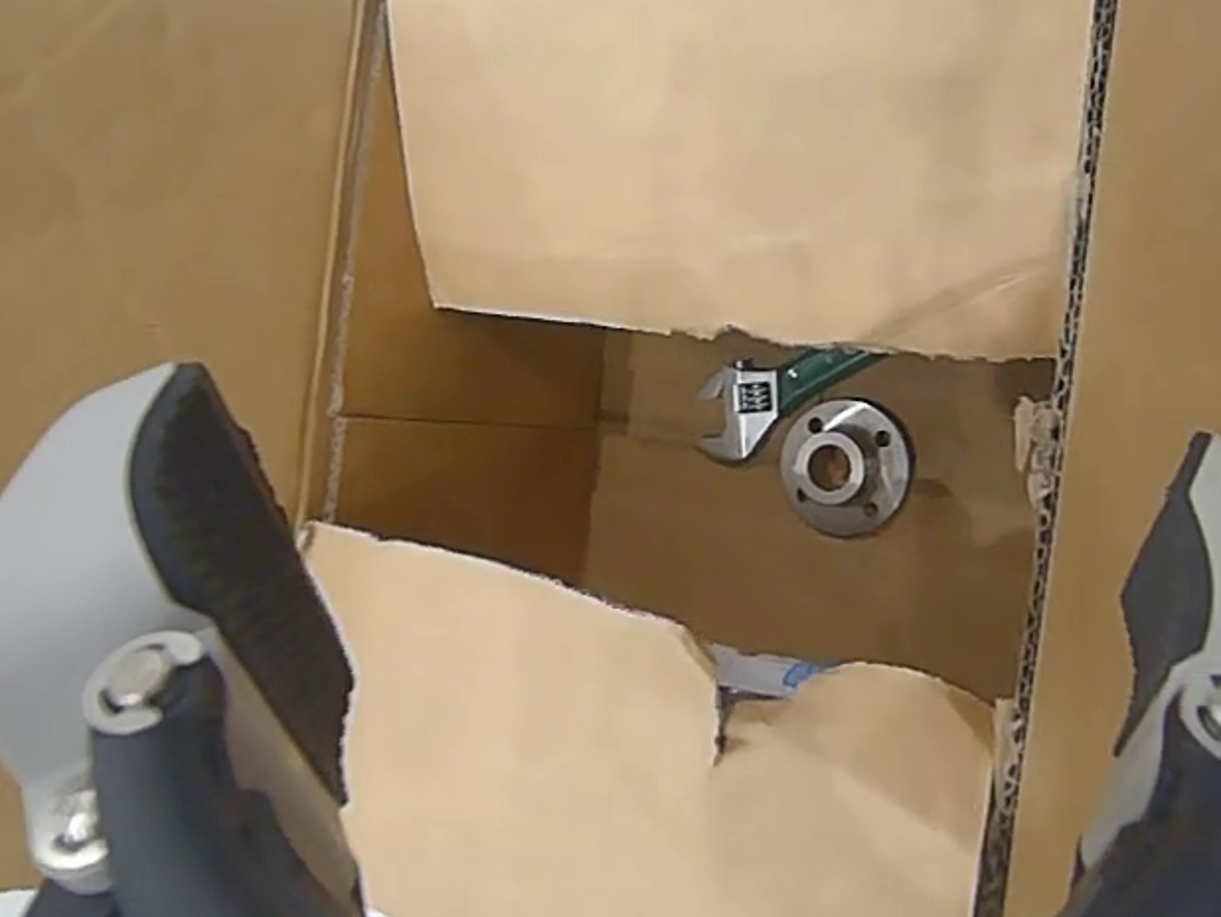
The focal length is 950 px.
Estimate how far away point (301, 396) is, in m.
0.316
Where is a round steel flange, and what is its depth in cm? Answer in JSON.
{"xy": [844, 473], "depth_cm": 39.1}
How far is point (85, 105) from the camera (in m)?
0.272
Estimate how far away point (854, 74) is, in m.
0.252
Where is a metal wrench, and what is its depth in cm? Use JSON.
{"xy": [747, 400], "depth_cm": 41.5}
